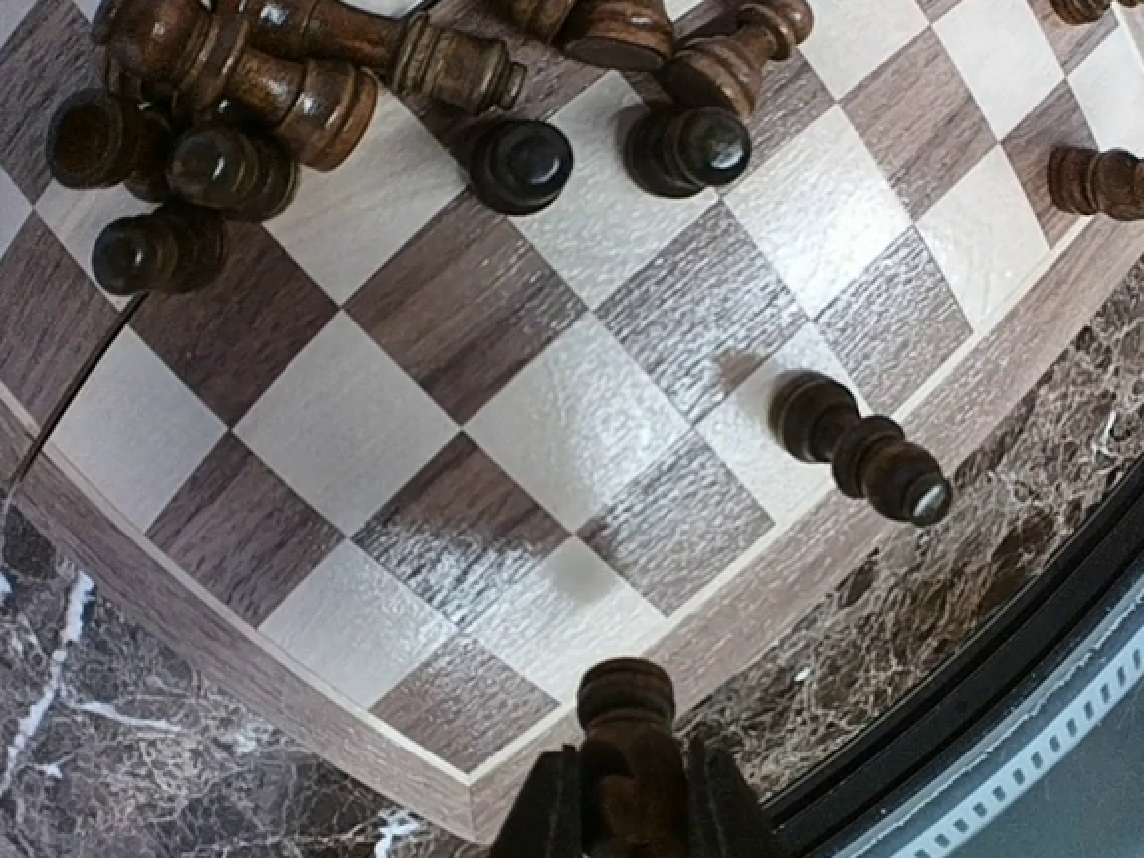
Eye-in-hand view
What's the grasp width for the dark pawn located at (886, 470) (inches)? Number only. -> 0.5
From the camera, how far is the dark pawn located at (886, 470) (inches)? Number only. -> 3.9
